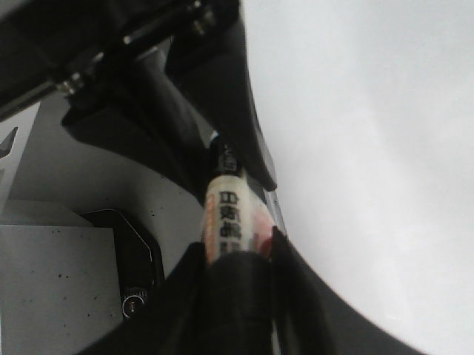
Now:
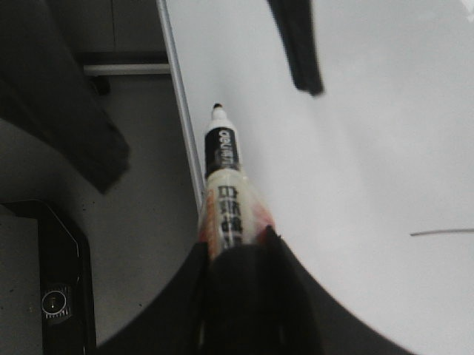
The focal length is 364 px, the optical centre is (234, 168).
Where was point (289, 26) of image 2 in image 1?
moved
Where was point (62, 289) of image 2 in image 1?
[140, 293]
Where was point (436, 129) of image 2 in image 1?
out of view
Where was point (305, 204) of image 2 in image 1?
[393, 213]
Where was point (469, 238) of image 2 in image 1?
out of view
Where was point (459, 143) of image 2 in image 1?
out of view
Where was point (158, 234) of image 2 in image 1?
hidden
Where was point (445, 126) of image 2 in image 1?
out of view
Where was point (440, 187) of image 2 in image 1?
out of view
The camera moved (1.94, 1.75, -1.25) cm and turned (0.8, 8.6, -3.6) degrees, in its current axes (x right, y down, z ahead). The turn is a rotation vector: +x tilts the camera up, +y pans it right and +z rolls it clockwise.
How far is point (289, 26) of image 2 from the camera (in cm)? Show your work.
In image 1: it moved, so can't triangulate
Estimated depth ≈ 12.0 cm
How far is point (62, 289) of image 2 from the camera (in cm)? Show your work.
In image 1: (140, 293)
Lens distortion: small
Without the rotation = (140, 293) rotated by (-0.8, -8.6, 3.6) degrees = (70, 297)
Parallax in x = 70 - 62 = 8 px, too small to triangulate
Estimated depth ≈ 85.0 cm
